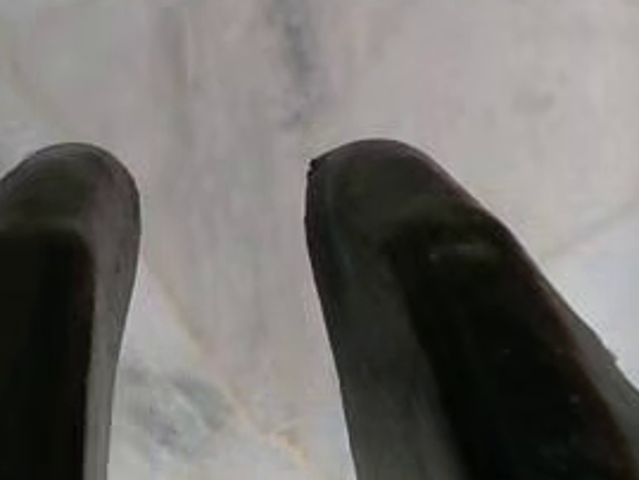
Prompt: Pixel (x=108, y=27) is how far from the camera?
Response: ~62 cm

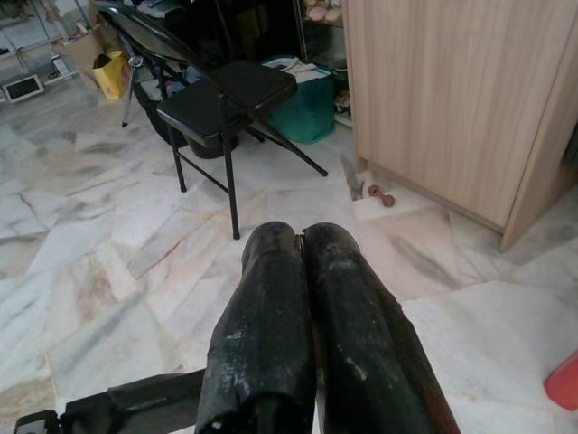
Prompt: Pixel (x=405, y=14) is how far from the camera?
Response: ~88 cm

